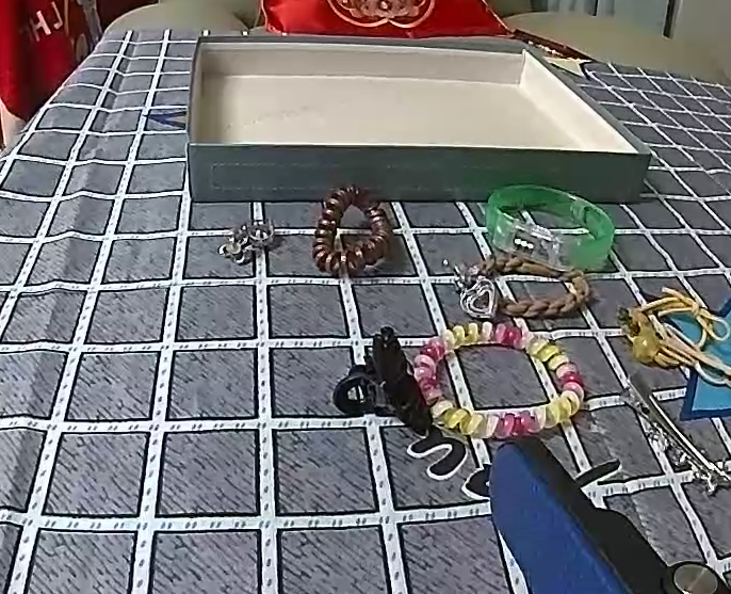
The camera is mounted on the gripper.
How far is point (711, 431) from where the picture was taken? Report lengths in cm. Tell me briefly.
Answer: Measured from the camera, point (711, 431) is 25.5 cm away.
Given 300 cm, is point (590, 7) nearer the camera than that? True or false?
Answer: True
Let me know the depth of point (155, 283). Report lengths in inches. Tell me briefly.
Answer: In this image, the depth of point (155, 283) is roughly 11.5 in.
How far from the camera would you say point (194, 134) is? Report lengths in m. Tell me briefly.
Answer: Point (194, 134) is at a depth of 0.355 m.
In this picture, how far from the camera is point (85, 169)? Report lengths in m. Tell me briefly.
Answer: Seen from the camera, point (85, 169) lies at a depth of 0.374 m.
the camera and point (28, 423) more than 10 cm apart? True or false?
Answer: True
